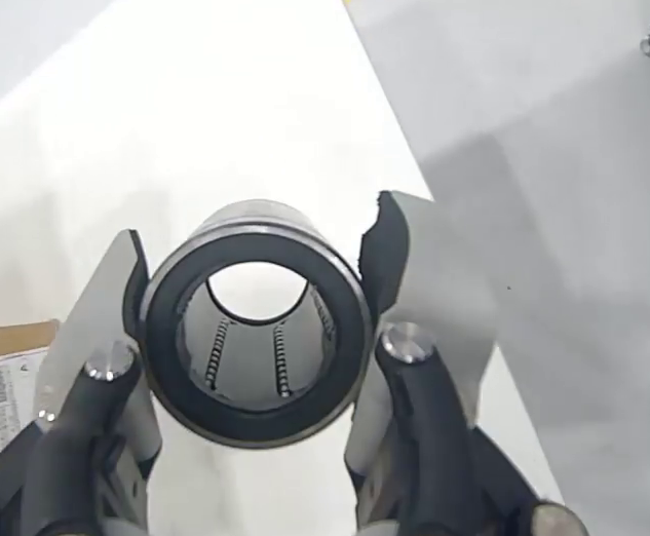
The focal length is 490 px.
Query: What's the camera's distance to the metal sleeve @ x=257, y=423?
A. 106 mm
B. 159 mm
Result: A.
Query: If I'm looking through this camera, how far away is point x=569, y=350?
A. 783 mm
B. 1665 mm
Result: A.
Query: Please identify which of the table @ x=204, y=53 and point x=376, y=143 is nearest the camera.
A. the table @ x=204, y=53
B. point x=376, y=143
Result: B.
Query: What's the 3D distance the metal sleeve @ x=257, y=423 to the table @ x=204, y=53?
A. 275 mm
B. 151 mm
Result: A.
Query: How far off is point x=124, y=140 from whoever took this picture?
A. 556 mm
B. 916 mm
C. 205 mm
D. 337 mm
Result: D.
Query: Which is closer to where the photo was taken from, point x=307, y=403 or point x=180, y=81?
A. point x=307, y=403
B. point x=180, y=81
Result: A.
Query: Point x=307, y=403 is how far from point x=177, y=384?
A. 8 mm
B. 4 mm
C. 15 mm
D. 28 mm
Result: D.
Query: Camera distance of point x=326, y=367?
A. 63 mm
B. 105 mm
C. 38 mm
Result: B.
